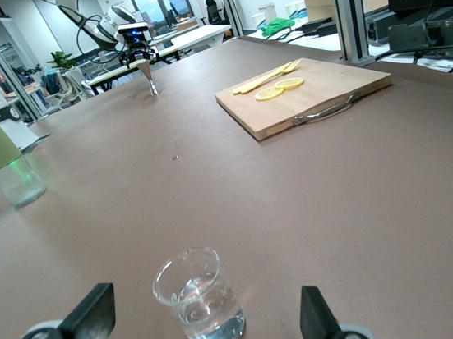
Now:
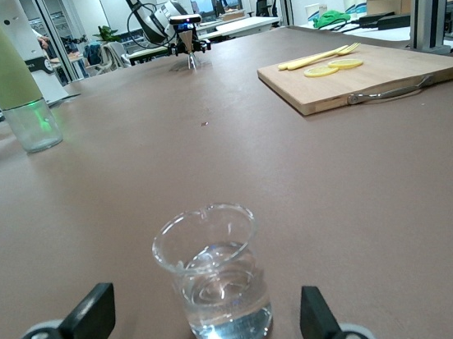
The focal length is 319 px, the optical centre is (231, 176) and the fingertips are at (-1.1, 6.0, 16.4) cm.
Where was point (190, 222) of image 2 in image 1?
[176, 264]
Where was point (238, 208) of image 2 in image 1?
[206, 250]
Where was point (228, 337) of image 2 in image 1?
out of view
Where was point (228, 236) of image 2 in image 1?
[203, 270]
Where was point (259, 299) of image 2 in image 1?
[232, 308]
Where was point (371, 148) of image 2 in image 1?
[312, 168]
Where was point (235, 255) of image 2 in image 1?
[212, 282]
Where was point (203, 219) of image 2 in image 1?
[184, 260]
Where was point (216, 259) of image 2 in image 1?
[198, 287]
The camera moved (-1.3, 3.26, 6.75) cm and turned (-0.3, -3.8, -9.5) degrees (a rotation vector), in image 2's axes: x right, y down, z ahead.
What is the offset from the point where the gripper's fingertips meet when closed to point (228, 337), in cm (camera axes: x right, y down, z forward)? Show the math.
In image 1: out of view, so can't triangulate
Depth by eye ≈ 14.8 cm
Right of the camera = (x − centre x) × depth ÷ focal length = (228 − 231) × 14.8 ÷ 319 = -0.1 cm
Down from the camera = (y − centre y) × depth ÷ focal length = (337 − 176) × 14.8 ÷ 319 = 7.5 cm
From the fingertips = (right, down, depth) − fingertips = (-0.1, 7.5, 14.8) − (-1.1, 6.0, 16.4) = (1.0, 1.5, -1.6) cm
Between the fingers? maybe
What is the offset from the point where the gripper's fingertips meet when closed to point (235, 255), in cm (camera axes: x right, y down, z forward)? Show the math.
In image 1: (212, 282)
Lens distortion: small
Corrected for the turn = (212, 282) rotated by (0.3, 3.8, 9.5) degrees = (216, 277)
Disparity in y = 277 − 255 = 22 px
Pixels from centre = 277 − 176 = 101 px
Depth = (focal length × move down − pixels from centre × move ahead) ÷ disparity = (319 × 3.26 − 101 × 6.75) ÷ 22 = (1039.94 − 681.75) ÷ 22 = 358.19 ÷ 22 = 16.3 cm
Right of the camera = (x − centre x) × depth ÷ focal length = (235 − 231) × 16.3 ÷ 319 = 0.2 cm
Down from the camera = (y − centre y) × depth ÷ focal length = (255 − 176) × 16.3 ÷ 319 = 4.0 cm
From the fingertips = (right, down, depth) − fingertips = (0.2, 4.0, 16.3) − (-1.1, 6.0, 16.4) = (1.3, -2.0, -0.1) cm
Between the fingers? no
